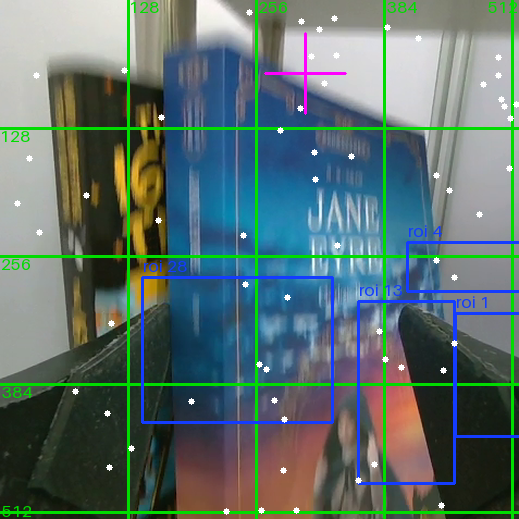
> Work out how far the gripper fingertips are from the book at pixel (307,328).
17 millimetres
